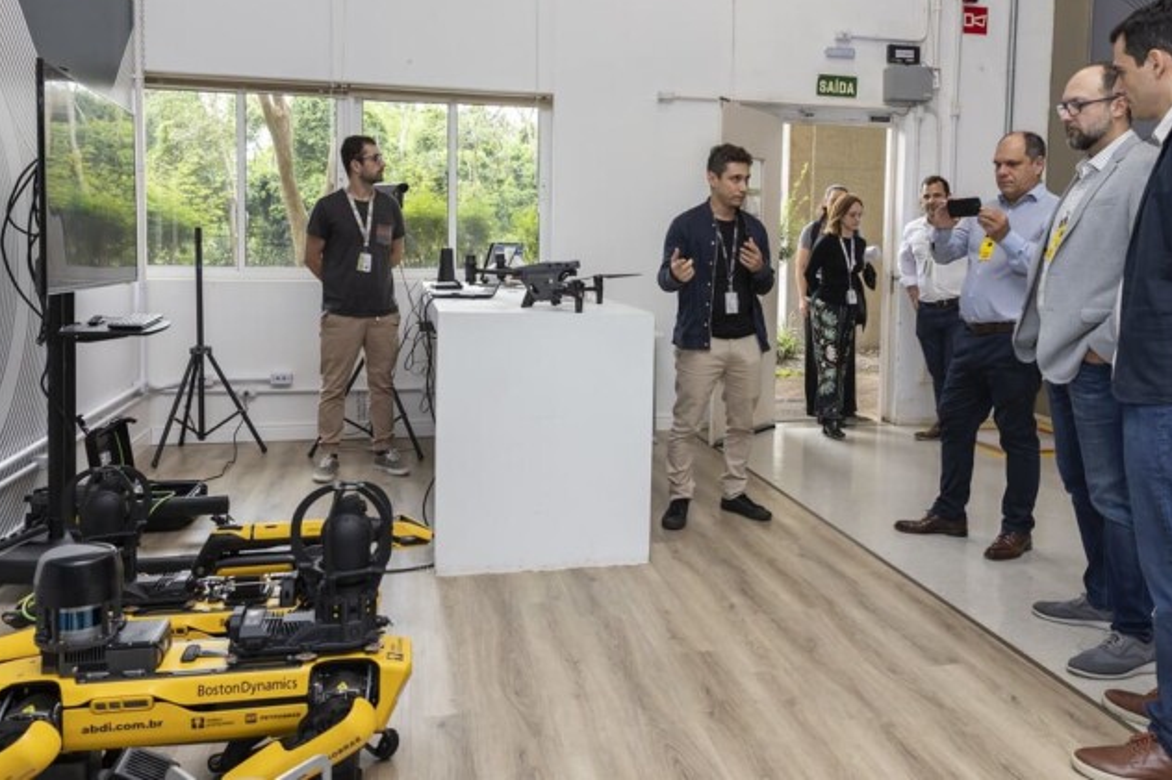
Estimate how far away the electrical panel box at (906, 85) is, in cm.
748.4
